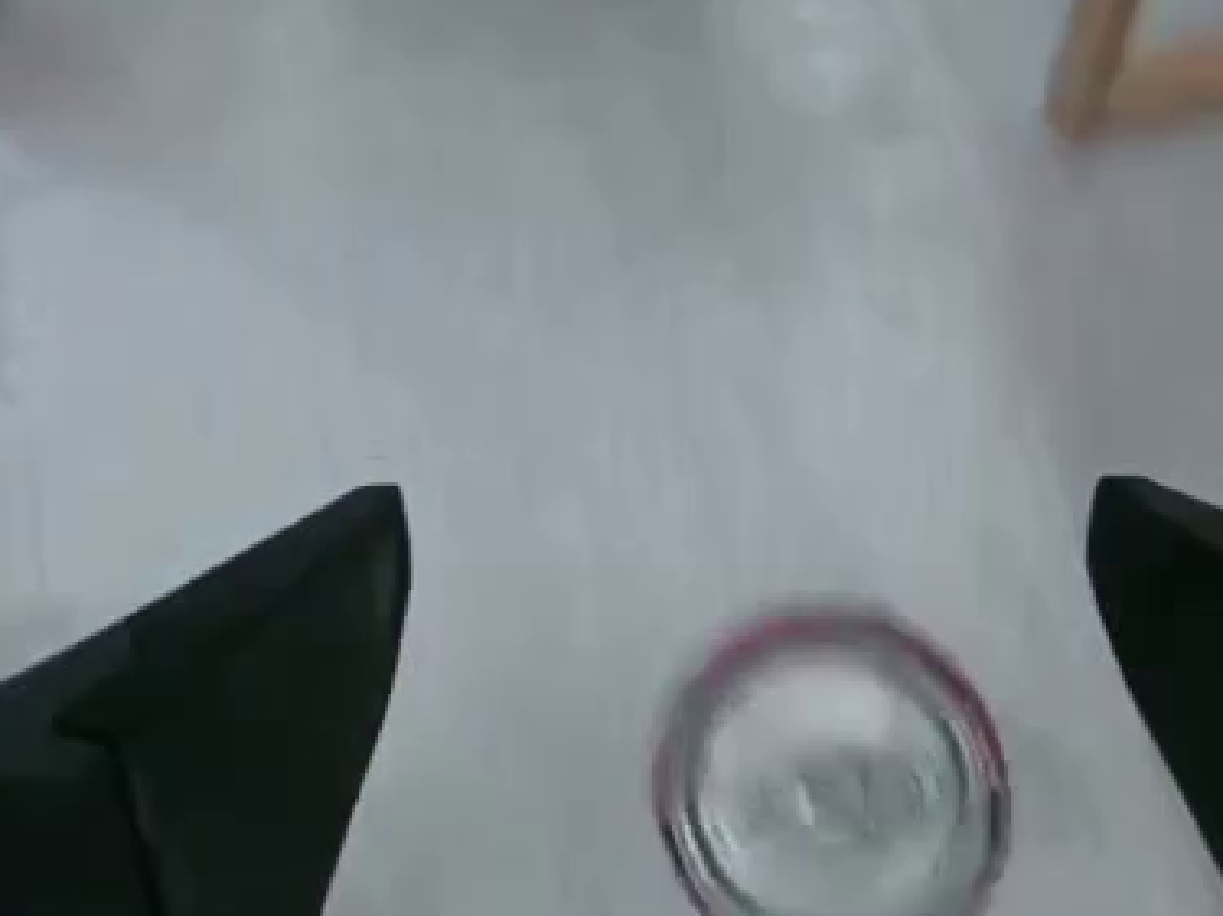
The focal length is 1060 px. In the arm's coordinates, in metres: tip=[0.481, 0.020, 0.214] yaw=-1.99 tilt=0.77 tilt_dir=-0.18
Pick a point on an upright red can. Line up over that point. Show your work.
Upright red can: at (833, 774)
Spot straight below the gripper: (862, 710)
Error right in the picture ≈ -0.009 m
Error up in the picture ≈ -0.016 m
Picture right, in the arm's axes = (cos(yaw), sin(yaw)) = (cos(-1.99), sin(-1.99)) = (-0.407, -0.913)
Picture up, in the arm's axes = (-sin(yaw), cos(yaw)) = (0.913, -0.407)
Move = error right · picture right + error up · picture up = -0.009 · (-0.407, -0.913) + (-0.016) · (0.913, -0.407) = (-0.011, 0.015) m
Goal = tip + move = (0.481, 0.020) + (-0.011, 0.015) = (0.470, 0.035) m
Length of the move = √((-0.011)² + 0.015²) = 0.019 m
Already lined up (within 0.02 m)? 0.019 < 0.02, so yes
